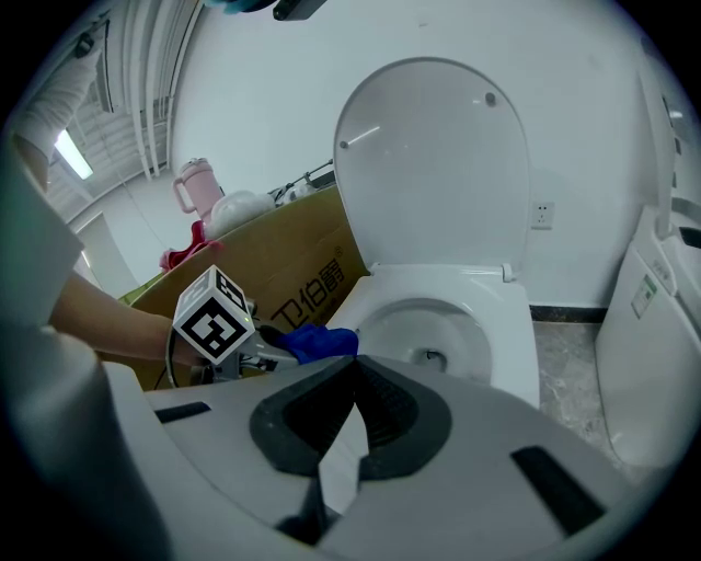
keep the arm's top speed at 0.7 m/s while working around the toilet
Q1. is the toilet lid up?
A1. yes, it's up

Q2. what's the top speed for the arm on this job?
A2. the arm's top speed is 0.7 m/s.

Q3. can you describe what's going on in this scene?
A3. a gripper is pointed at a white toilet with its lid raised, against a white wall. to the left there's a large cardboard box with chinese writing, a pink tumbler with a handle behind it, and someone's arm beside a device with a black and white marker cube. a crumpled blue item sits near the toilet's edge, and there's a white plastic-looking object on the right.

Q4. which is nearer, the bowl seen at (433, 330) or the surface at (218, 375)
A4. the surface at (218, 375)

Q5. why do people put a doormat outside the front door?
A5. so people can wipe dirt off their shoes before coming in.

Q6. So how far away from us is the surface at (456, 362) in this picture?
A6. about 0.322 meters

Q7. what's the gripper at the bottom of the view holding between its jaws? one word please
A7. nothing

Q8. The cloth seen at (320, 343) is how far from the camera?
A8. about 0.245 meters

